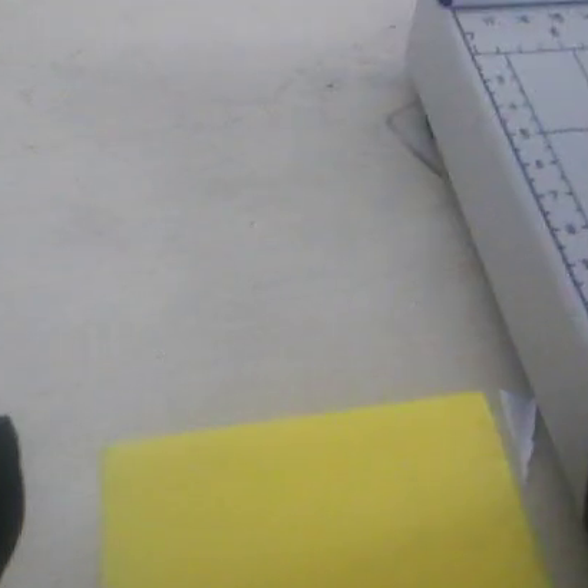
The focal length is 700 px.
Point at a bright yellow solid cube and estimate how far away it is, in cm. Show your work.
Position in the image: (326, 567)
Opposite edges: (103, 539), (535, 539)
Span in pixels = 535 − 103 = 432 px
Real span ≈ 5.8 cm
Depth = focal length × real span / span in pixels = 700 × 5.8 / 432 = 9.4 cm
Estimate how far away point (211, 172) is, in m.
0.21
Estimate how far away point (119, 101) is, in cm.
22.7
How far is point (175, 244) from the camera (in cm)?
19.6
